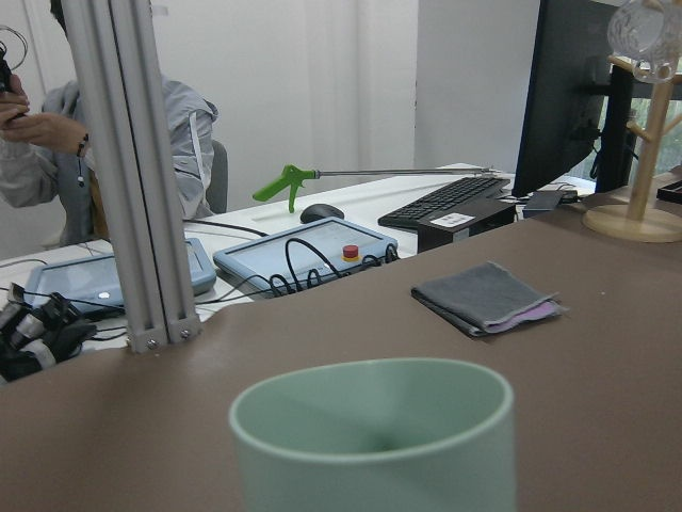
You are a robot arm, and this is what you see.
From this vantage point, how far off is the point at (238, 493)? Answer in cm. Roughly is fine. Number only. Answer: 33
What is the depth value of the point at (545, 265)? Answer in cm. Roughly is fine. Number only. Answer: 65
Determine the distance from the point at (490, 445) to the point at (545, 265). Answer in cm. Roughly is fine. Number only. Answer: 56
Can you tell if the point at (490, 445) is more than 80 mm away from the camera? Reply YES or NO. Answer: YES
